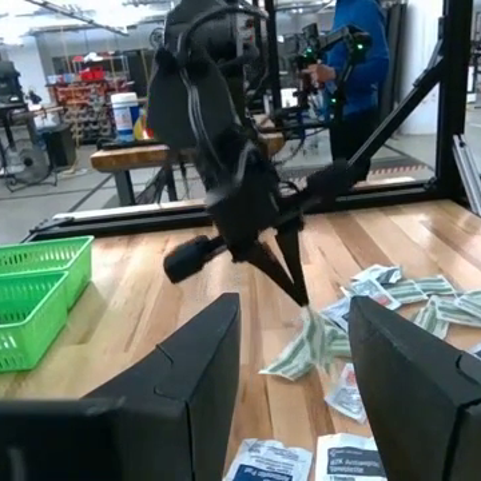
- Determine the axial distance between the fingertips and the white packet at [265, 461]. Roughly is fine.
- 0.13 meters
